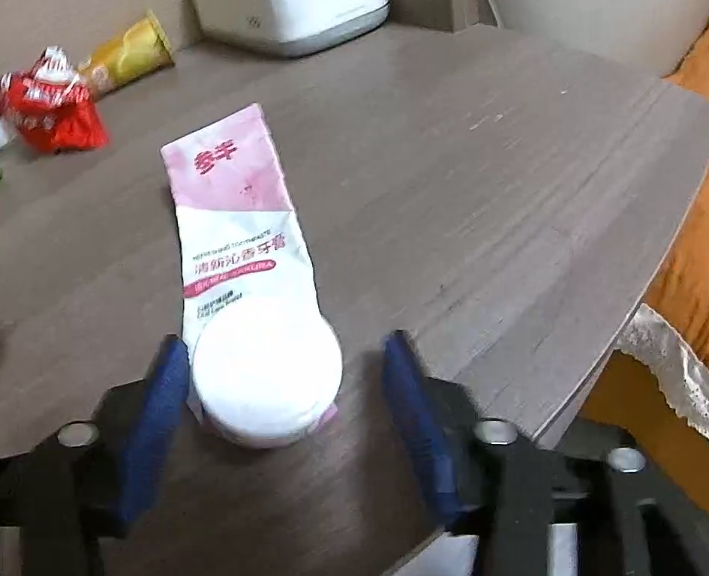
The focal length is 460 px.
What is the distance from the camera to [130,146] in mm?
257

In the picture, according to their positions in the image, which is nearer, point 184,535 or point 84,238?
point 184,535

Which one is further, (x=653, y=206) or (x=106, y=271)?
(x=106, y=271)

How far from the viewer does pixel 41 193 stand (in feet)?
0.784

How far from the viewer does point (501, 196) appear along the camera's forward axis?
0.176 meters

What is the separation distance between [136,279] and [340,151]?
112 millimetres

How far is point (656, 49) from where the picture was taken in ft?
2.034

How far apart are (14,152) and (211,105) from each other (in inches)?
7.60

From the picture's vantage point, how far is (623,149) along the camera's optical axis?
185mm

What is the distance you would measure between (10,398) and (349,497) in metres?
0.133

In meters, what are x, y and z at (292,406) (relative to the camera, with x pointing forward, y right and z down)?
(0.114, -0.015, 0.030)

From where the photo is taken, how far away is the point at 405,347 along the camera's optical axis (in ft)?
0.379

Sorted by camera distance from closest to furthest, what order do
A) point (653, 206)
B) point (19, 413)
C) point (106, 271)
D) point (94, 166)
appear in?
1. point (19, 413)
2. point (653, 206)
3. point (106, 271)
4. point (94, 166)

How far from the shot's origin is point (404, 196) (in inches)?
7.28

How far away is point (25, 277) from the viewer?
0.606 feet

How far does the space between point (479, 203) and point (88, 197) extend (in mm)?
206

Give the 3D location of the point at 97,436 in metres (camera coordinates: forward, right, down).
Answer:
(0.072, -0.045, 0.029)

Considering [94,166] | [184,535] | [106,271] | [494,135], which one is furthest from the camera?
[94,166]

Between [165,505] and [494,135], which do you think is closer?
[165,505]

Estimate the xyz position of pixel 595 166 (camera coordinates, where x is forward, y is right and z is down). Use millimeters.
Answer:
(180, 109, -50)

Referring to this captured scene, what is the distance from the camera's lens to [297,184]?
201 millimetres

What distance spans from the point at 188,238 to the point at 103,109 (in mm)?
228

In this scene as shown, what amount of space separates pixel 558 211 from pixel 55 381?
0.663 feet
